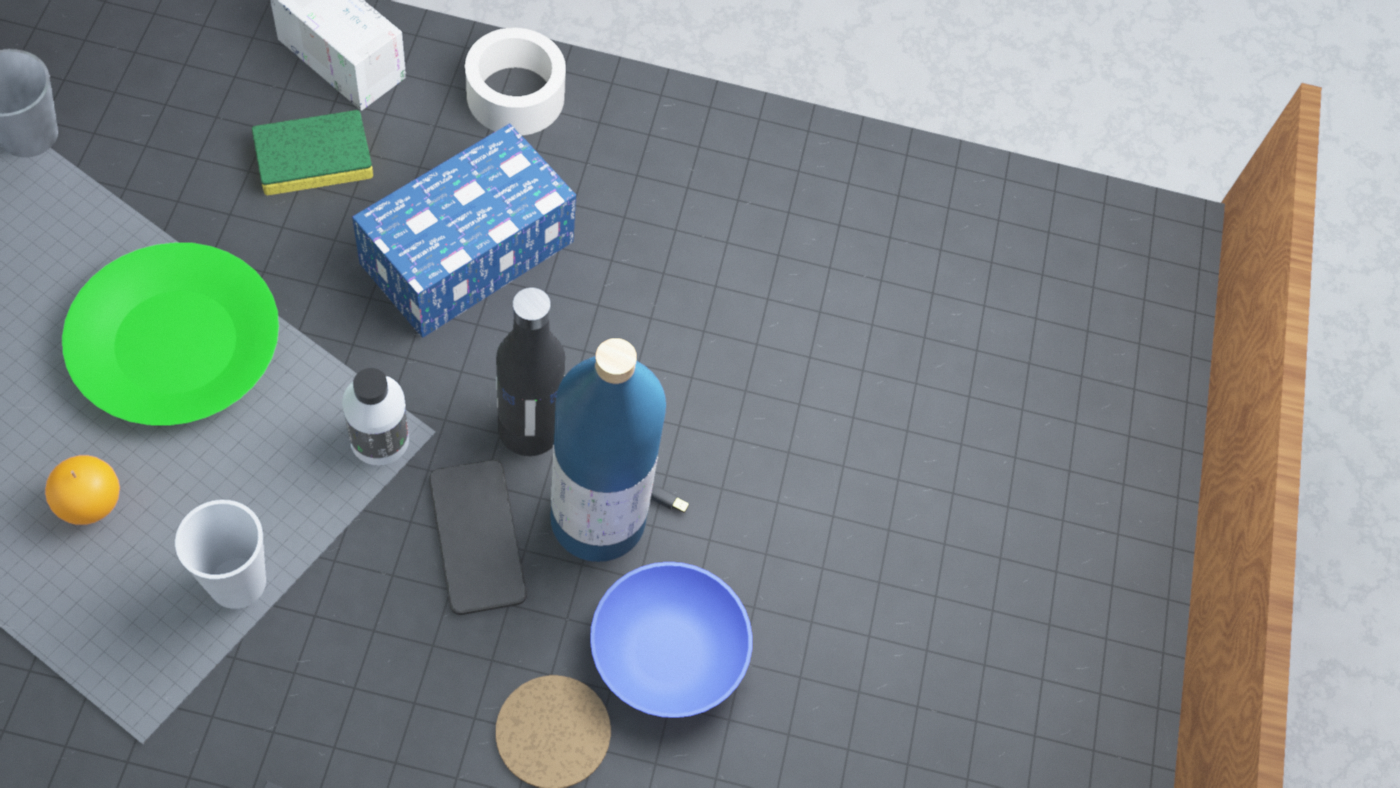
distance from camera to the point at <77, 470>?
1.43 meters.
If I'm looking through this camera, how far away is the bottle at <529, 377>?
1.41 meters.
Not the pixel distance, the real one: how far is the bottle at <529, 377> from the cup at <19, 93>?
0.64 meters.
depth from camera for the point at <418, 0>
2.53 meters.
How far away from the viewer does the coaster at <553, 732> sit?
1.42 meters.
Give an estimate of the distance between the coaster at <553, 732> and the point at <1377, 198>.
1.73 meters.
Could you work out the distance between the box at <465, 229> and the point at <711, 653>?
0.46 meters.
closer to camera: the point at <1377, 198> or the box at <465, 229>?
The box at <465, 229>.
